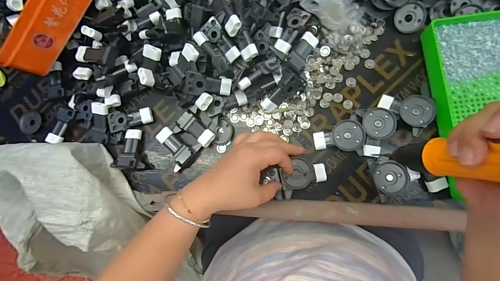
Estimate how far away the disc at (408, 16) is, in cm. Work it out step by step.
Endpoints: (393, 18), (426, 18)
Real size ≈ 4.9 cm
Apparent size = 426 − 393 = 33 px
Focal length ≈ 240 px
Distance from the camera = focal length × real size ÷ apparent size = 240 × 4.9 ÷ 33 = 35.6 cm
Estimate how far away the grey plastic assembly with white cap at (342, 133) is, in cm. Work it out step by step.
Endpoints: (313, 140), (364, 133)
Real size ≈ 7.5 cm
Apparent size = √((364 − 313)² + (140 − 133)²) = 51 px
Distance from the camera = focal length × real size ÷ apparent size = 240 × 7.5 ÷ 51 = 35.3 cm
